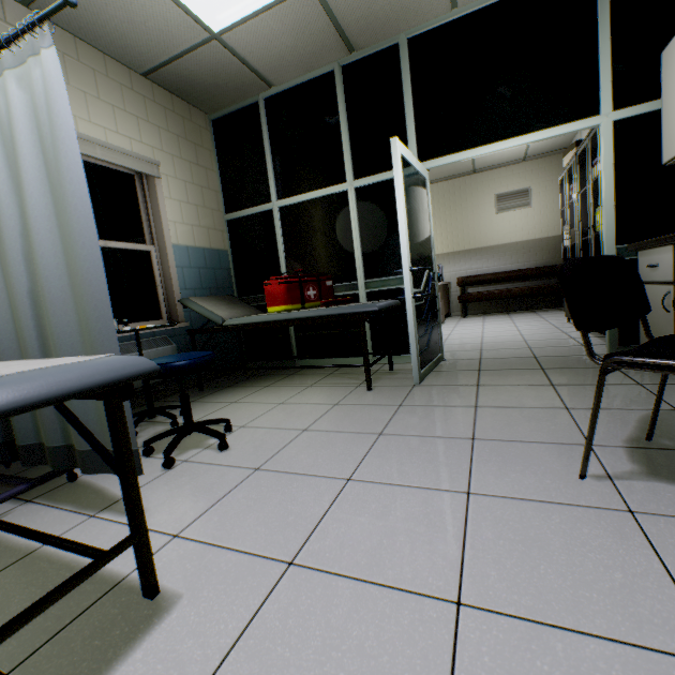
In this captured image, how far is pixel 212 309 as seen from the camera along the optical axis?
11.6ft

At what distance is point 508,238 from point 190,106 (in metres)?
6.91

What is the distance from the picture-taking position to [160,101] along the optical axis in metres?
3.74

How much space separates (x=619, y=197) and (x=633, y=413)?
81.9 inches

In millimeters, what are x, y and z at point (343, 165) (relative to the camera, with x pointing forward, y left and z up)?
(3817, -66, 1912)

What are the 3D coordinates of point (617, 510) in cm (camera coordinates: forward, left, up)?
(113, -93, -57)

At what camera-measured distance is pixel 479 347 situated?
4.20 metres

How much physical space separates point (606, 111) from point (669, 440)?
9.13ft

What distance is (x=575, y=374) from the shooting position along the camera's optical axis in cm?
266

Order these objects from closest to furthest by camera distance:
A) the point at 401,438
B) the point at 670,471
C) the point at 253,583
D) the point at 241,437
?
the point at 253,583
the point at 670,471
the point at 401,438
the point at 241,437

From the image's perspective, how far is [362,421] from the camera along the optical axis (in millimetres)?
2210

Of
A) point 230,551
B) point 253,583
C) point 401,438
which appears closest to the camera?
point 253,583

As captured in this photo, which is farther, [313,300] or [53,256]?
[313,300]

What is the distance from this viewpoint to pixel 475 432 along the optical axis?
6.09ft

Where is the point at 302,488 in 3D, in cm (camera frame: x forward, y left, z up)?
(151, 15, -66)

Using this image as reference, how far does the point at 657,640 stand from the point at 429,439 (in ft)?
3.67

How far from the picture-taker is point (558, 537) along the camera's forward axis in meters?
1.05

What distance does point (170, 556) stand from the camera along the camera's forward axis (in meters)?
1.17

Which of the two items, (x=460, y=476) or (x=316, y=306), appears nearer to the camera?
(x=460, y=476)

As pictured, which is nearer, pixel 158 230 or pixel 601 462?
pixel 601 462

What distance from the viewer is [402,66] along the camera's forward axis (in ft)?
11.2

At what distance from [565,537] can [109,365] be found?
1.37 m

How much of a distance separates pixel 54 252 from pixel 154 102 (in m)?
3.27
